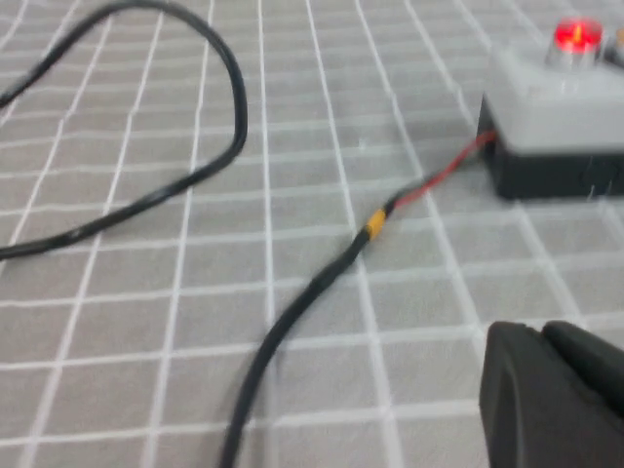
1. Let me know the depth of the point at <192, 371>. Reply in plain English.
It's 26.8 cm away.
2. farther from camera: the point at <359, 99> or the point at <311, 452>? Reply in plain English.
The point at <359, 99> is the farther one.
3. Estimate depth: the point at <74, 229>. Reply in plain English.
Approximately 33.2 cm.
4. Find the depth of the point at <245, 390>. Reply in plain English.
Estimated at 25.2 cm.
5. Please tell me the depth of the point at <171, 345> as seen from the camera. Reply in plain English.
It's roughly 28.0 cm from the lens.
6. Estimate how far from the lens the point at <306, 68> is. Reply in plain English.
Around 48.9 cm.
